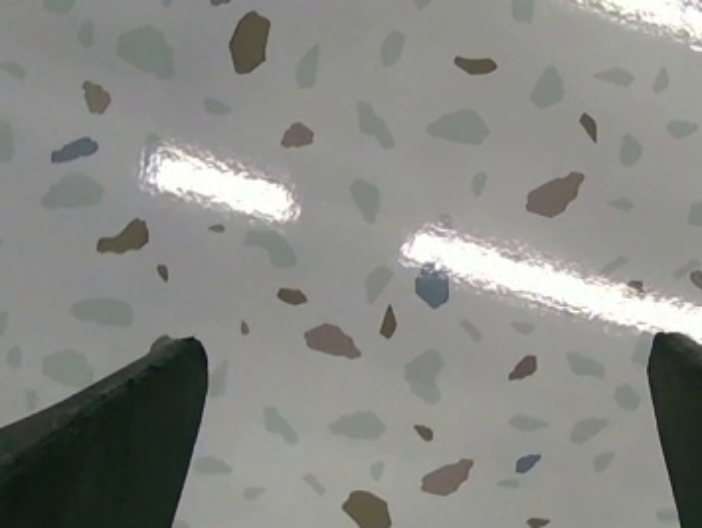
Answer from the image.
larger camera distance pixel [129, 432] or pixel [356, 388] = pixel [356, 388]
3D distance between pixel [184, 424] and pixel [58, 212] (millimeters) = 161
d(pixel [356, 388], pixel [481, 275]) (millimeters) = 64
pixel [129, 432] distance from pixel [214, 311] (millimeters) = 169
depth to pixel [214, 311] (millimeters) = 289
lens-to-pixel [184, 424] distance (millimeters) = 143
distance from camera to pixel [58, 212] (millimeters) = 281
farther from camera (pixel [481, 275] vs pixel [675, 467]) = pixel [481, 275]
